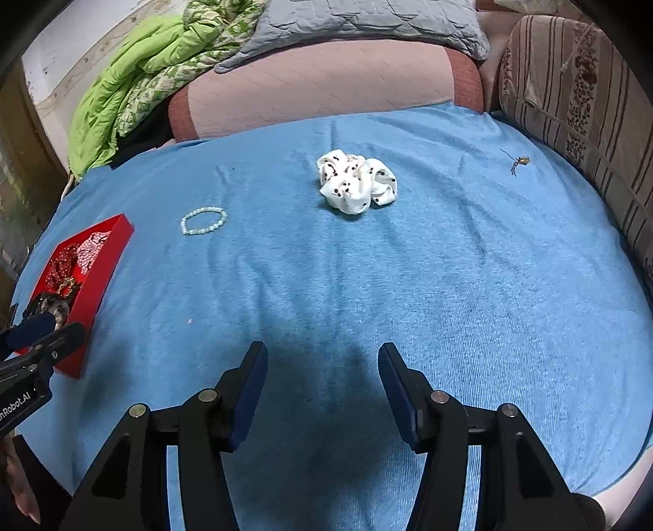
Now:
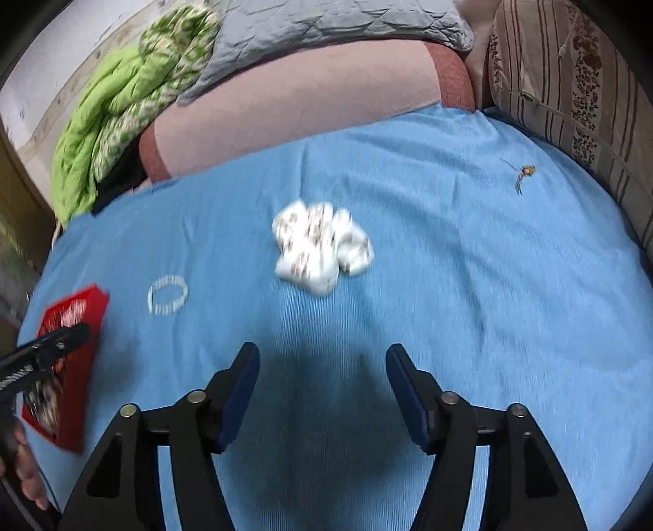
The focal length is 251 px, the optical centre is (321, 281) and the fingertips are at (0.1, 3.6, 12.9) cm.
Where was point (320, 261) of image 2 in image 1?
[359, 186]
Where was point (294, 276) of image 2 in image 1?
[337, 197]
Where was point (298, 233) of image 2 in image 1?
[340, 168]
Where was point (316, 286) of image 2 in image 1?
[354, 207]
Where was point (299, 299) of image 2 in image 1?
[335, 220]
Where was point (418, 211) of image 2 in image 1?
[431, 172]
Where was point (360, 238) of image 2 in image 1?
[390, 176]
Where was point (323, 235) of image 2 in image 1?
[363, 168]
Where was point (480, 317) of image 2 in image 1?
[481, 245]
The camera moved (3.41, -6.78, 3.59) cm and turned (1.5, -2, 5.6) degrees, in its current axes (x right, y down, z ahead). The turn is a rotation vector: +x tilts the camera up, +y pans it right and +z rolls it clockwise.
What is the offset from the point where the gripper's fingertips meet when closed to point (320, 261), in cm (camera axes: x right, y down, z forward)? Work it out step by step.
Same point in image 1: (359, 186)
Lens distortion: too large to triangulate
Depth ≈ 17.4 cm
Right of the camera = (x - centre x) × depth / focal length = (320 - 321) × 17.4 / 251 = -0.1 cm
Down from the camera = (y - centre y) × depth / focal length = (261 - 281) × 17.4 / 251 = -1.4 cm
Offset = (right, down, depth) - fingertips = (-0.1, -1.4, 17.4) - (0.1, 3.6, 12.9) = (-0.2, -5.0, 4.5) cm
Would the fingertips close on that exact spot? no
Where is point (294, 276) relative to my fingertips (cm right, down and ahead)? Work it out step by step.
Same point in image 1: (337, 197)
Lens distortion: small
Without the rotation = (337, 197) rotated by (-1.5, 2, -5.6) degrees = (338, 202)
Shift in y = 202 - 276 = -74 px
Pixels from centre = 202 - 281 = -79 px
Depth = (focal length × move down - pixels from centre × move ahead) / shift = (251 × (-6.78) - (-79) × 3.59) / (-74) = (-1701.78 - (-283.61)) / (-74) = -1418.17 / (-74) = 19.2 cm
Right of the camera = (x - centre x) × depth / focal length = (294 - 321) × 19.2 / 251 = -2.1 cm
Down from the camera = (y - centre y) × depth / focal length = (276 - 281) × 19.2 / 251 = -0.4 cm
Offset = (right, down, depth) - fingertips = (-2.1, -0.4, 19.2) - (0.1, 3.6, 12.9) = (-2.2, -4.0, 6.3) cm
Would the fingertips close on that exact spot? no
